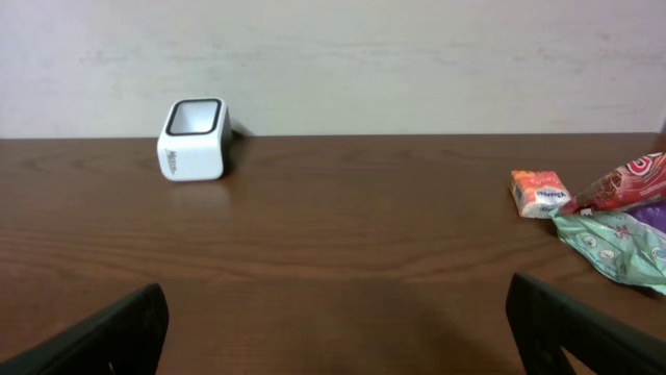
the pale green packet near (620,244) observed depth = 31cm
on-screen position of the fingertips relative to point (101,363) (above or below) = Above
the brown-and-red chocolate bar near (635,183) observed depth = 32cm
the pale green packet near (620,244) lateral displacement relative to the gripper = Right by 27cm
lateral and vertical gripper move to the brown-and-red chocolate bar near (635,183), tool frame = Right by 29cm / down by 6cm
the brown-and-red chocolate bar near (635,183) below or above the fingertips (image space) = Above
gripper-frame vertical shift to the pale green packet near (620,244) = Down by 11cm
